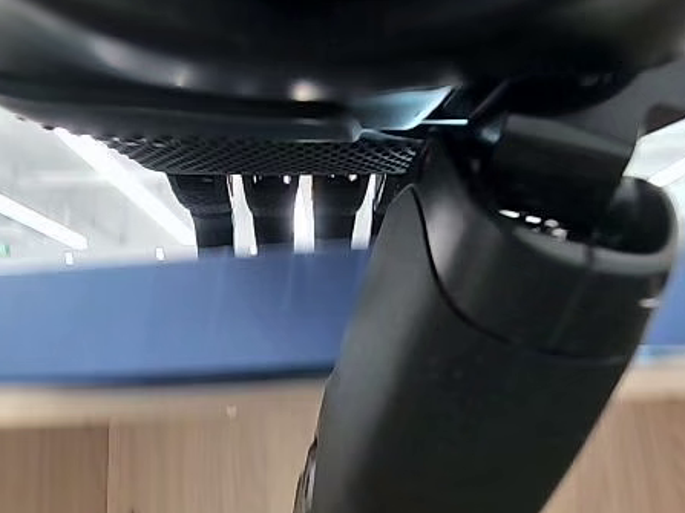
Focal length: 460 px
closer one? the surface at <348, 441> / the surface at <665, 348>
1) the surface at <348, 441>
2) the surface at <665, 348>
Answer: 1)
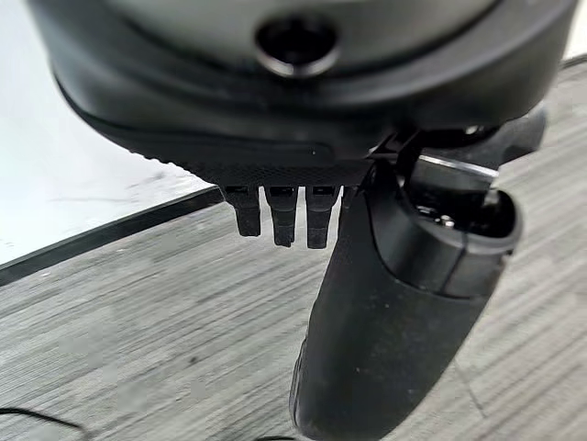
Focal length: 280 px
closer one? the surface at <230, 364> / the surface at <229, 148>
1) the surface at <229, 148>
2) the surface at <230, 364>
Answer: 1)
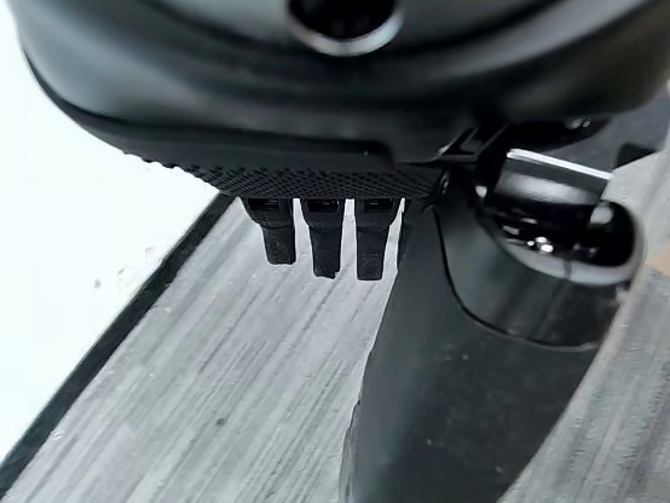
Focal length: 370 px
closer one? the surface at <73, 347> / the surface at <616, 330>
1) the surface at <616, 330>
2) the surface at <73, 347>
Answer: 1)
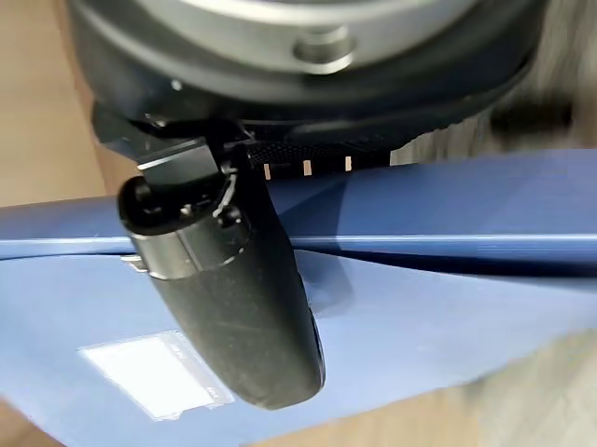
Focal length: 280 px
closer one? the surface at <465, 306> / the surface at <226, 226>
1) the surface at <465, 306>
2) the surface at <226, 226>
Answer: 2)
